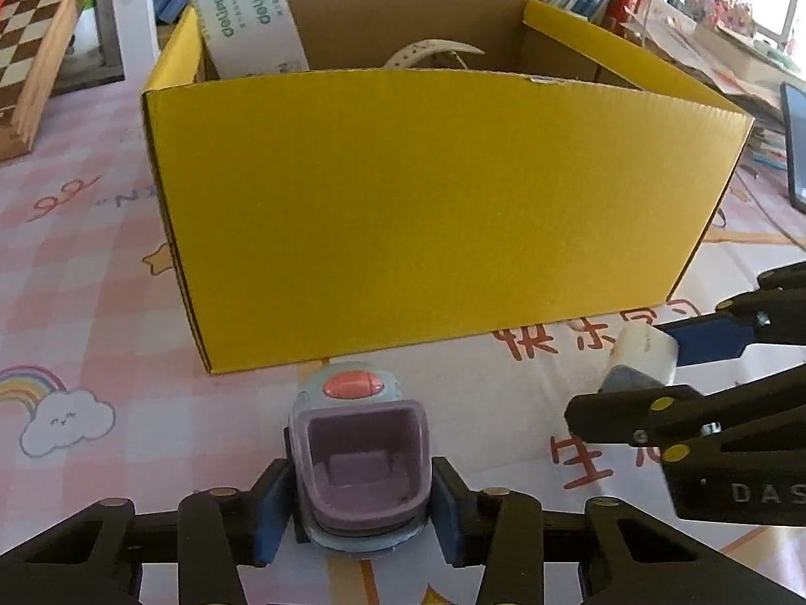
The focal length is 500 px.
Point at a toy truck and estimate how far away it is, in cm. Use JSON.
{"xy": [359, 455], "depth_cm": 13.6}
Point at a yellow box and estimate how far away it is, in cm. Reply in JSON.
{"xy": [428, 208], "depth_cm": 15.6}
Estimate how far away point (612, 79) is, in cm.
23.0
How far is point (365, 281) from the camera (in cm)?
17.4
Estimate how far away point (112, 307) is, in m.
0.217
